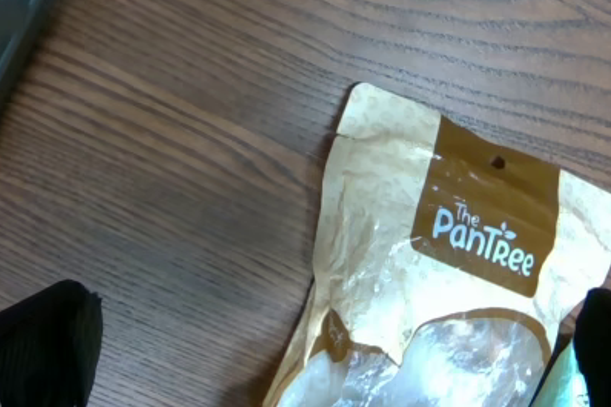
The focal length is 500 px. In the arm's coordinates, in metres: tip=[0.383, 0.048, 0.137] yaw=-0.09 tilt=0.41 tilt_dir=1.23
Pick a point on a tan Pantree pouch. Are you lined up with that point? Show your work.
Tan Pantree pouch: at (468, 234)
Spot straight below the gripper: (296, 188)
Gap right in the picture: about 0.074 m
Gap up in the picture: about -0.015 m
Picture right, in the arm's axes = (cos(yaw), sin(yaw)) = (cos(-0.09), sin(-0.09)) = (0.996, -0.090)
Picture up, in the arm's axes = (-sin(yaw), cos(yaw)) = (0.090, 0.996)
Move = gap right * picture right + gap up * picture up = 0.074 * (0.996, -0.090) + (-0.015) * (0.090, 0.996) = (0.072, -0.022) m
New position = tip + move = (0.383, 0.048) + (0.072, -0.022) = (0.455, 0.026) m
Length of the move = sqrt(0.072^2 + (-0.022)^2) = 0.075 m
Lined up (within 0.02 m)? 0.075 >= 0.02, so no
